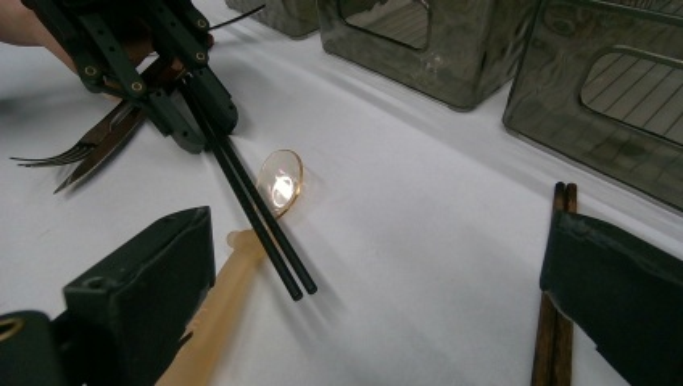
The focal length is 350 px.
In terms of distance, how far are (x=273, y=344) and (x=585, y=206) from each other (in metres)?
0.16

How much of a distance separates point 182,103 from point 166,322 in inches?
9.23

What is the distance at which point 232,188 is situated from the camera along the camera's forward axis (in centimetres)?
20.1

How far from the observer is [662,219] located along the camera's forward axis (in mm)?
159

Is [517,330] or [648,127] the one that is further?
[648,127]

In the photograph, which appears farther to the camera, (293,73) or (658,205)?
(293,73)

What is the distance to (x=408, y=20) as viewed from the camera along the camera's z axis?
324 mm

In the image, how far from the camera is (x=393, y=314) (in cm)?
14.4

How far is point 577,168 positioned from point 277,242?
0.16 metres

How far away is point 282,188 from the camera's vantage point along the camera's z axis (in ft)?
0.65

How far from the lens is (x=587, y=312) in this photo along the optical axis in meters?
0.07

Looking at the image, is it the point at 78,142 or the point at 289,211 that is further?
the point at 78,142

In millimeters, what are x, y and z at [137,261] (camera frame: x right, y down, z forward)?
(-37, 12, 63)

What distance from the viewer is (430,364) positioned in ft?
0.43

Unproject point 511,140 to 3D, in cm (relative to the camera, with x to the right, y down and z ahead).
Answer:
(9.9, -3.0, 20.2)

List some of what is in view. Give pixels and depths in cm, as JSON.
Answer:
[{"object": "spoon handle", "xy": [216, 314], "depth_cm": 14.1}]

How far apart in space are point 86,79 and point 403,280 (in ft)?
0.67

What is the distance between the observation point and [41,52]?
1.222ft
